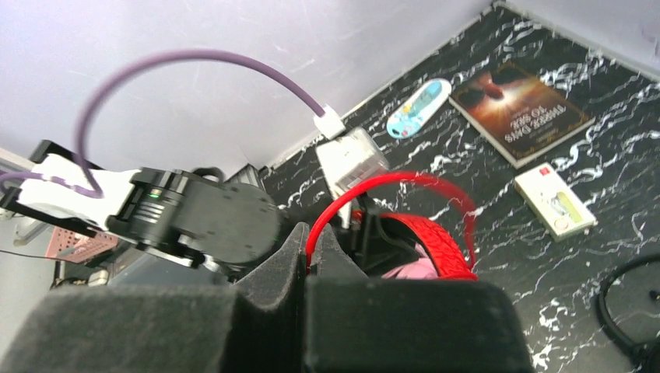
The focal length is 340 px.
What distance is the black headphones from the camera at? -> 0.404 metres
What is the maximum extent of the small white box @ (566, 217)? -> 0.114 metres
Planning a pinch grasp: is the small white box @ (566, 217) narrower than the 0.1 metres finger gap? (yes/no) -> yes
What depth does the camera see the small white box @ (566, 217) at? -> 0.482 metres
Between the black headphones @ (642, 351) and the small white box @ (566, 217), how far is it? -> 0.177 metres
